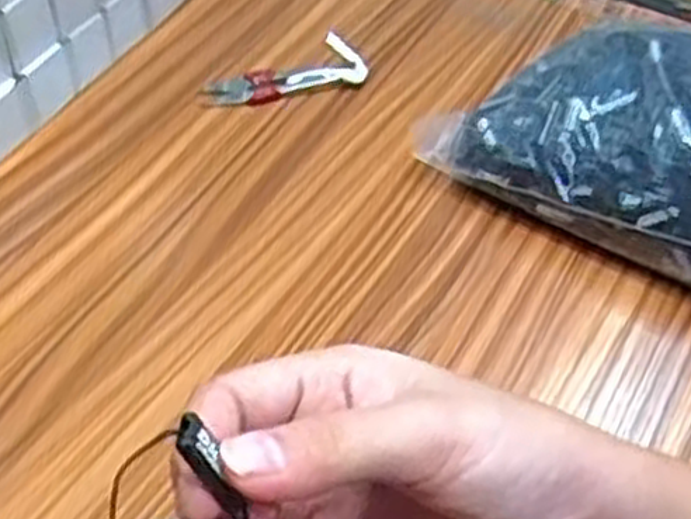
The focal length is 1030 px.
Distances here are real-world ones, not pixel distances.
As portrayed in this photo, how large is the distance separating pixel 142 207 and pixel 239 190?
0.188 feet

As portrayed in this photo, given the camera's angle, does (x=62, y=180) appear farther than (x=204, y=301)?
Yes

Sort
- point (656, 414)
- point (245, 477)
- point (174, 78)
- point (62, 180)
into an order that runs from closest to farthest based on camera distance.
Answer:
point (245, 477)
point (656, 414)
point (62, 180)
point (174, 78)

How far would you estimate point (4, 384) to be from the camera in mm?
520

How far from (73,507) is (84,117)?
0.27 metres

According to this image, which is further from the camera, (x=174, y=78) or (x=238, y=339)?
(x=174, y=78)

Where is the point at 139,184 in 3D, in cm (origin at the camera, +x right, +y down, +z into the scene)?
(-12.2, -4.4, 61.4)

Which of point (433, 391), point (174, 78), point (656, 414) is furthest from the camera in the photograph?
point (174, 78)

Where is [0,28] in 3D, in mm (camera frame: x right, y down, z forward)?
(-197, -132, 592)

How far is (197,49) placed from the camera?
0.71 meters

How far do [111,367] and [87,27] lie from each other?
9.52 inches

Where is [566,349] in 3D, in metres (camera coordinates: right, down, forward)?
(0.114, 0.046, 0.533)

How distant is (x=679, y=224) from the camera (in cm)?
53.0

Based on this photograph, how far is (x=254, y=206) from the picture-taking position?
60.7 cm

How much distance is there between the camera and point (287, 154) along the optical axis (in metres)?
0.64

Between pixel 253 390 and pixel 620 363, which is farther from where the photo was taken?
pixel 620 363

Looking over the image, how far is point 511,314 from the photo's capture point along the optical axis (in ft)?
1.80

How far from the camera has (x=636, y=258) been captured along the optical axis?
0.56 m

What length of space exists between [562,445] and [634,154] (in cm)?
30.6

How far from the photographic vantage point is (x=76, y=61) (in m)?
0.66

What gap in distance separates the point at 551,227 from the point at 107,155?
270 mm

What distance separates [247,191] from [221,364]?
130 mm

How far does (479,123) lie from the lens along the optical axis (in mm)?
594
